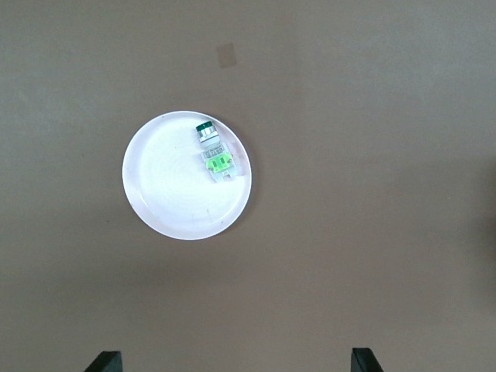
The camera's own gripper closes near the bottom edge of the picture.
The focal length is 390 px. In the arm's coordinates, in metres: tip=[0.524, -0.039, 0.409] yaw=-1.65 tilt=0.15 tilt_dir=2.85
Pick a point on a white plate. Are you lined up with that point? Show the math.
White plate: pixel (173, 192)
Spot straight below the gripper: (265, 188)
Gap right in the picture ≈ -0.136 m
Gap up in the picture ≈ -0.003 m
Picture right, in the arm's axes = (cos(yaw), sin(yaw)) = (cos(-1.65), sin(-1.65)) = (-0.079, -0.997)
Picture up, in the arm's axes = (-sin(yaw), cos(yaw)) = (0.997, -0.079)
Move = gap right × picture right + gap up × picture up = -0.136 × (-0.079, -0.997) + (-0.003) × (0.997, -0.079) = (0.008, 0.136) m
Goal = tip + move = (0.524, -0.039) + (0.008, 0.136) = (0.532, 0.097) m
Distance to move = √(0.008² + 0.136²) = 0.136 m
Lined up (within 0.02 m)? 0.136 ≥ 0.02, so no
